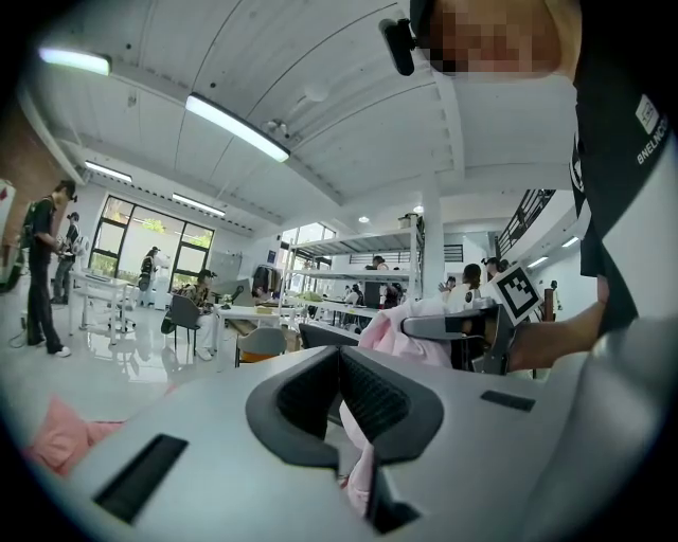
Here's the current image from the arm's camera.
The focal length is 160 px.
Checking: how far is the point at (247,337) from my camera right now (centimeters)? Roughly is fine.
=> 135 centimeters
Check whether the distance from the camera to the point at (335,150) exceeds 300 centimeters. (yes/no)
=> no
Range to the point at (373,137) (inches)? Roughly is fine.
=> 62 inches
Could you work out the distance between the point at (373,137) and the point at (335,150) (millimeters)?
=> 547 millimeters
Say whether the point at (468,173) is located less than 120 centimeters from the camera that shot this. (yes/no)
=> no
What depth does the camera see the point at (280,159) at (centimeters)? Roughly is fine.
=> 163 centimeters
